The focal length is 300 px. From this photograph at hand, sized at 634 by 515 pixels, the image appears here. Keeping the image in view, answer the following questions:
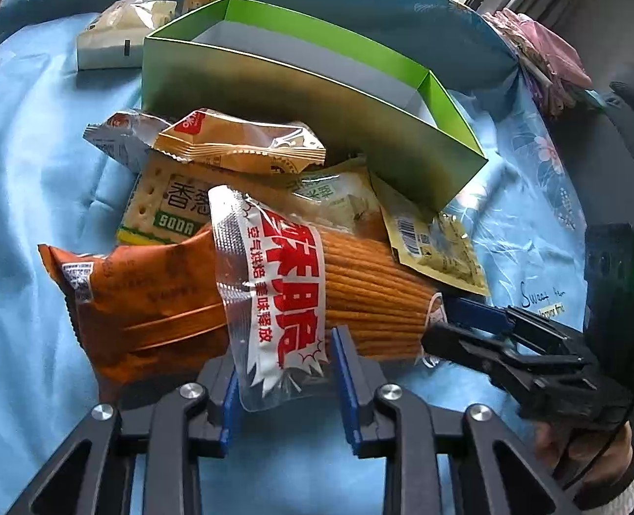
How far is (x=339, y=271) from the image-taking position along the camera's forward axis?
0.129 meters

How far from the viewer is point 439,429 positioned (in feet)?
0.222

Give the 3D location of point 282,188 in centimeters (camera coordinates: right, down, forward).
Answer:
(-1.8, -3.7, 15.7)

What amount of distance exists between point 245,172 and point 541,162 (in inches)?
27.26

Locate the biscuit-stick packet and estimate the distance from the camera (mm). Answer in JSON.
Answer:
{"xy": [275, 291], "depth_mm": 106}

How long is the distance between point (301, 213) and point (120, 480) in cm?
14.1

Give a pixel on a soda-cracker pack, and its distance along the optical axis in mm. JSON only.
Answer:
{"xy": [167, 213], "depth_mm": 135}

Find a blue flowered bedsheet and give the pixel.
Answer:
[10,193]

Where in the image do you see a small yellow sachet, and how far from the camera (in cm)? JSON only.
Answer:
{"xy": [240, 141], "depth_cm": 13.5}

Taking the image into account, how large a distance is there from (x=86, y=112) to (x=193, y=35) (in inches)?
4.72

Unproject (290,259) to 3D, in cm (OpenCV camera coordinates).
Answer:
(-1.0, 0.1, 11.2)

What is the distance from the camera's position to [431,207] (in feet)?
0.825

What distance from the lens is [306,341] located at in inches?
4.50

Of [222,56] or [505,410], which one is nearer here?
[222,56]

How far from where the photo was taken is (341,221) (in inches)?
6.81

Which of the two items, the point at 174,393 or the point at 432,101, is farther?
the point at 432,101

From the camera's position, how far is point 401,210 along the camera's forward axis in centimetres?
20.3

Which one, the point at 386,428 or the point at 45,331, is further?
the point at 45,331

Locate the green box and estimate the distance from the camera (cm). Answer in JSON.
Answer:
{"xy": [309, 100], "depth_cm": 17.6}

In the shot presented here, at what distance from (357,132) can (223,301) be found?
0.495ft

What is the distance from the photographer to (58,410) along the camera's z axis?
0.082m

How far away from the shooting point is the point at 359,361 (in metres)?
0.096
